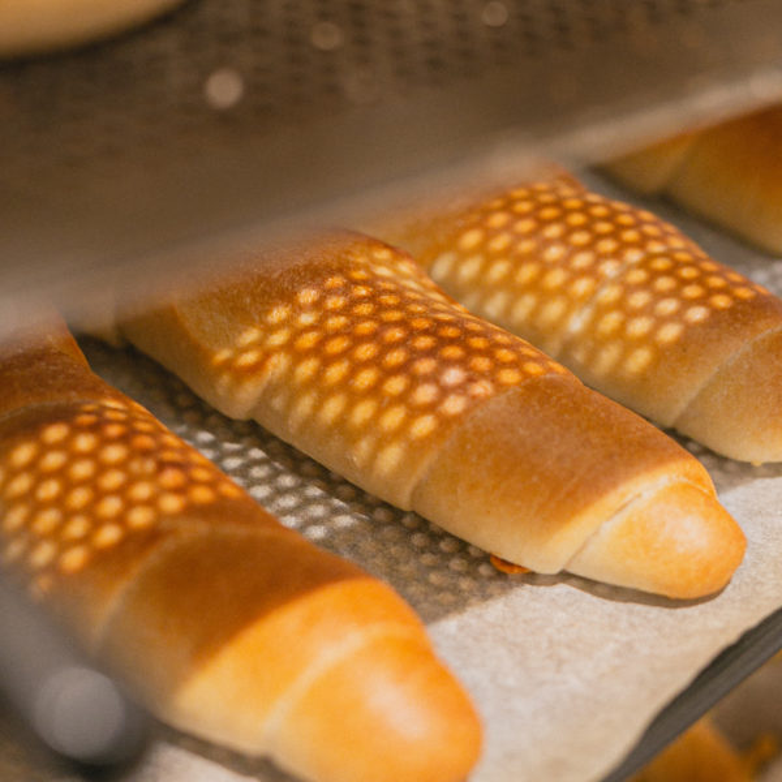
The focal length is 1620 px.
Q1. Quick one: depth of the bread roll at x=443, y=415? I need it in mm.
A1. About 314mm

